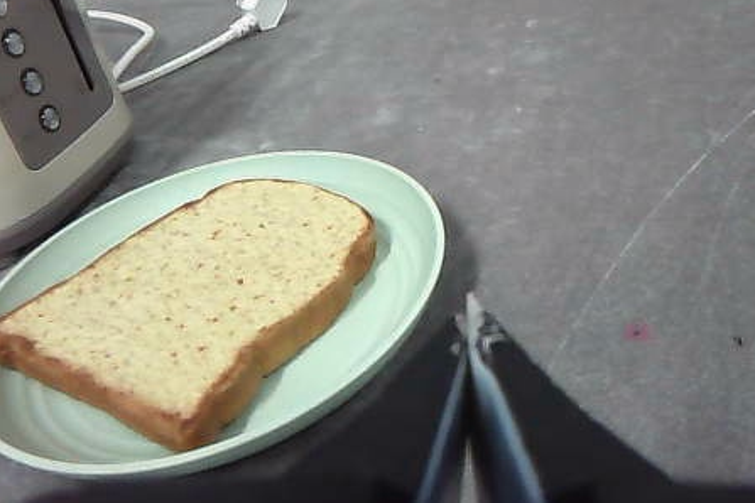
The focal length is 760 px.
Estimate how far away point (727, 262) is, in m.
0.318
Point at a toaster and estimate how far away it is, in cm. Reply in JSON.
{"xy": [24, 108], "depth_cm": 37.5}
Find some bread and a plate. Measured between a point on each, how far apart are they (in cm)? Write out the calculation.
Bread: pixel (166, 331), depth ≈ 29.7 cm
Plate: pixel (39, 426), depth ≈ 28.7 cm
Gap across the image ≈ 5.5 cm
Depth gap = 29.7 − 28.7 = 1.0 cm
Straight-line distance = √(gap across the image² + depth gap²) = √(5.5² + 1.0²) = 5.6 cm
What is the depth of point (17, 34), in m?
0.368
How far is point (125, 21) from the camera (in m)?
0.696
